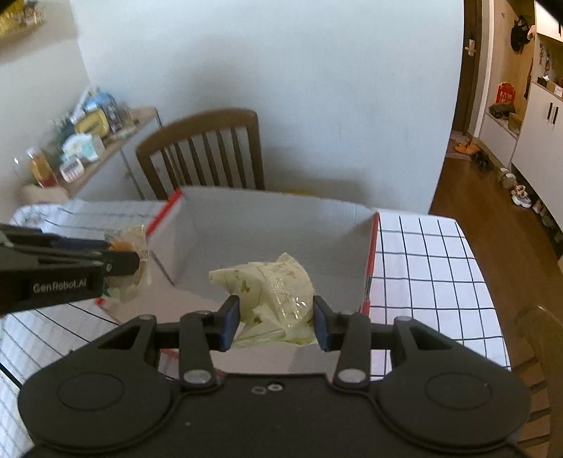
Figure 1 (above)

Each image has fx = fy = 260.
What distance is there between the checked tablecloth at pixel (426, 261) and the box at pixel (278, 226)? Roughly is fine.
236 mm
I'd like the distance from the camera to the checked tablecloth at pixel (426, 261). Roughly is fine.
360 mm
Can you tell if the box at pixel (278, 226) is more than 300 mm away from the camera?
Yes
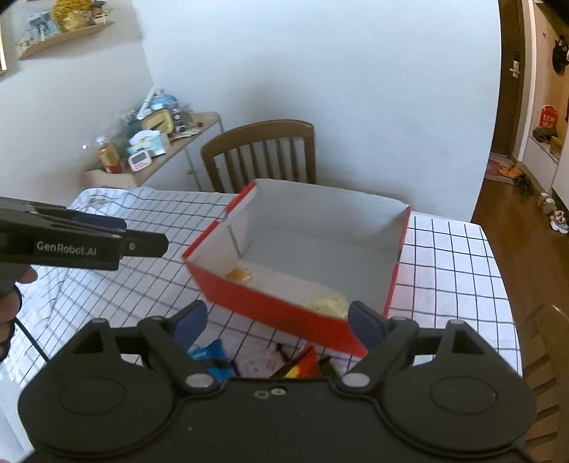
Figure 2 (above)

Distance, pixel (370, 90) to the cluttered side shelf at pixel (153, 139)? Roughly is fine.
878 mm
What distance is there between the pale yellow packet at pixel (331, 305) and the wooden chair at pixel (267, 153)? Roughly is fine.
863 mm
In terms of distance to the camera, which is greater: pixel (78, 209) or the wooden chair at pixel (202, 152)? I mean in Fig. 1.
The wooden chair at pixel (202, 152)
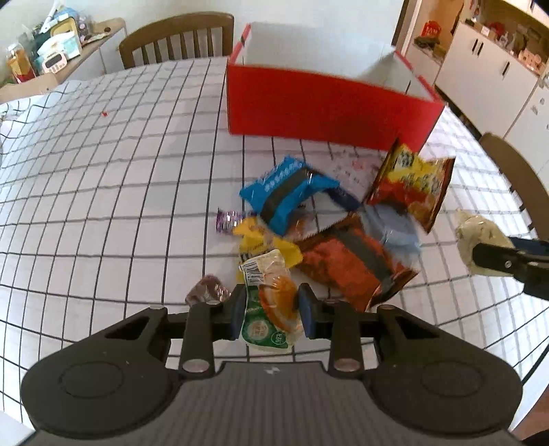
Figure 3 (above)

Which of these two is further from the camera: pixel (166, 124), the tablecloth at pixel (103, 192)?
Pixel (166, 124)
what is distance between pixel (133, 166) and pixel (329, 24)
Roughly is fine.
1153 mm
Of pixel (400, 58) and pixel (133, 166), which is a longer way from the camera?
Pixel (400, 58)
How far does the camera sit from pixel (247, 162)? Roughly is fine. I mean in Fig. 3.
306 mm
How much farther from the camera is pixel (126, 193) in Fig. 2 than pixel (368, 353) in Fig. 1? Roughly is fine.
685 mm
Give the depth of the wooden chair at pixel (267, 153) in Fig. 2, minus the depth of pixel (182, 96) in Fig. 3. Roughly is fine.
682 mm
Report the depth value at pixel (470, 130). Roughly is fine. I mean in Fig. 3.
1724 mm
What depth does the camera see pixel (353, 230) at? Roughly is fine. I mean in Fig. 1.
325 mm
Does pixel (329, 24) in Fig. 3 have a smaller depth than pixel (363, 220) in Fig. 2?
No
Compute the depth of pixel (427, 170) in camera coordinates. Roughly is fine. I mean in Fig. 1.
1051 mm
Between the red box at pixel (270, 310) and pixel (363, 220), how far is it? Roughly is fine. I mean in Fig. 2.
220 mm
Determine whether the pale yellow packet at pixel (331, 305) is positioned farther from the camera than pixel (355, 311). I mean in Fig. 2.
Yes
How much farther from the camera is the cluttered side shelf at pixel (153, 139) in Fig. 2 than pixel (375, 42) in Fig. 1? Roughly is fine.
187 mm
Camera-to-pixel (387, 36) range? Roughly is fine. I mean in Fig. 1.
660 mm
